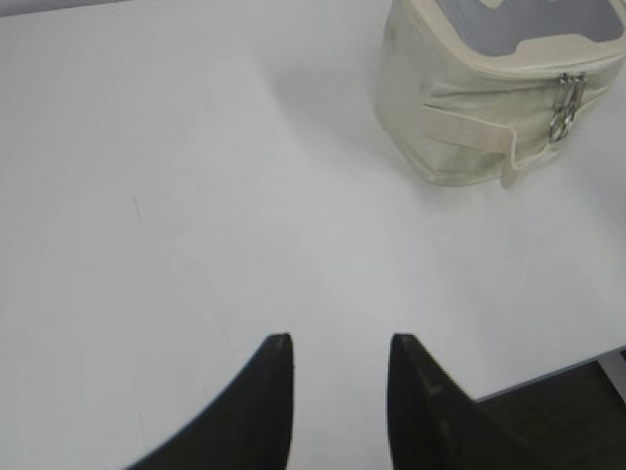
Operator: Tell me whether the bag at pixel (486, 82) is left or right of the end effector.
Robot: Right
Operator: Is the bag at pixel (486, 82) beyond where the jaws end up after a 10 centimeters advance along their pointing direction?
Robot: Yes
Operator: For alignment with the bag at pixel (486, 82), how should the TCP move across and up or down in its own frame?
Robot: 10.4 centimeters right, then 4.5 centimeters up
